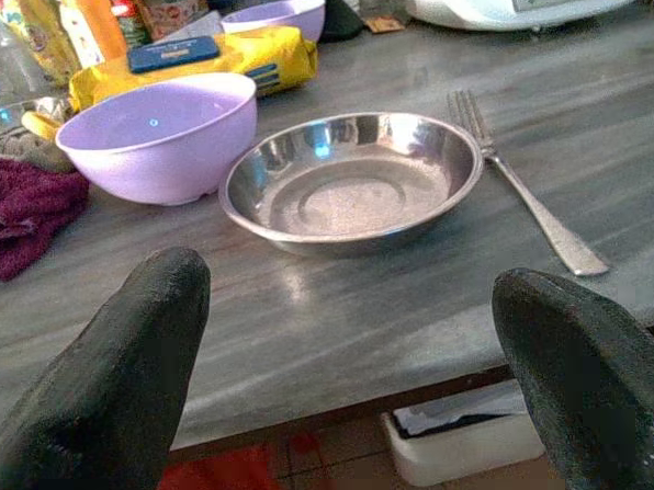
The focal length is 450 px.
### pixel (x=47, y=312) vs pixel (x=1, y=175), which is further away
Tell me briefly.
Pixel (x=1, y=175), by depth.

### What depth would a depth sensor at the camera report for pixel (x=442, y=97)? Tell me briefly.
The camera is 39.9 cm from pixel (x=442, y=97).

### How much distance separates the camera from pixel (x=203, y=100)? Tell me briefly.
Pixel (x=203, y=100) sits about 34.7 cm away.

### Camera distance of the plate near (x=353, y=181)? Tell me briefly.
It's roughly 29.5 cm from the lens.

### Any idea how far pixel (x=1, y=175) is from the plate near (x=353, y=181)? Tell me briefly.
Somewhere around 26.8 cm.

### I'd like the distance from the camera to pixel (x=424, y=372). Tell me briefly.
18.2 cm or so.

